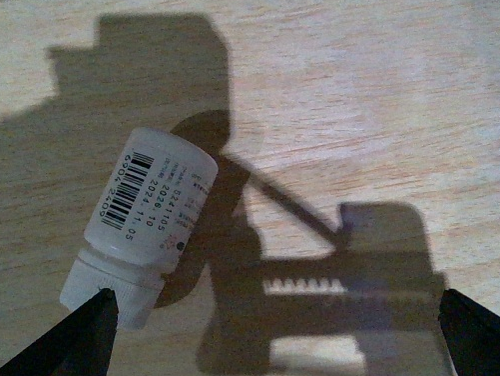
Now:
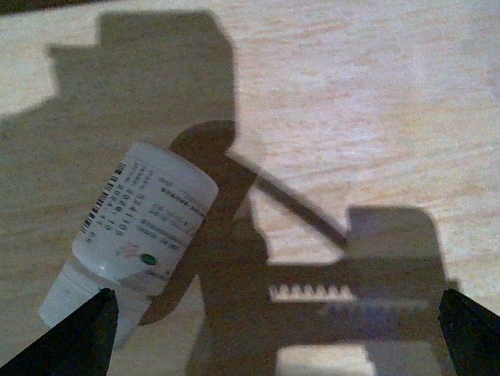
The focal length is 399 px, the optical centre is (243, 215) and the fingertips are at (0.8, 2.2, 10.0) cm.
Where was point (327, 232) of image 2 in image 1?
[319, 228]
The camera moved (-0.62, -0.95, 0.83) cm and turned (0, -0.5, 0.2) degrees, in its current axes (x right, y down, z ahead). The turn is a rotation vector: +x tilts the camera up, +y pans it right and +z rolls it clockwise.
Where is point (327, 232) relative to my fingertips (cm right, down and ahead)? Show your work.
Match in image 1: (319, 228)
Lens distortion: small
Corrected for the turn = (319, 228) rotated by (0, 0.5, -0.2) degrees = (323, 228)
Parallax in x = 323 - 327 = -4 px, too small to triangulate
Depth: about 13.3 cm
Right of the camera = (x - centre x) * depth / focal length = (327 - 243) * 13.3 / 399 = 2.8 cm
Down from the camera = (y - centre y) * depth / focal length = (232 - 215) * 13.3 / 399 = 0.6 cm
From the fingertips = (right, down, depth) - fingertips = (2.8, 0.6, 13.3) - (0.8, 2.2, 10.0) = (2.0, -1.6, 3.3) cm
Between the fingers? no
